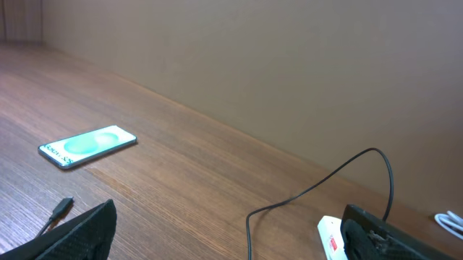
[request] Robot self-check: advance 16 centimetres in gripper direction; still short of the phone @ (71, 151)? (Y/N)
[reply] Y
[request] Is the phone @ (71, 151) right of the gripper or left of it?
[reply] left
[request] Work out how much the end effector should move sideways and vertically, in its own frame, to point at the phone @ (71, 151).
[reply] left 25.5 centimetres, down 11.5 centimetres
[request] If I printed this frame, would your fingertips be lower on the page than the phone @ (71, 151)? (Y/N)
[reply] Y
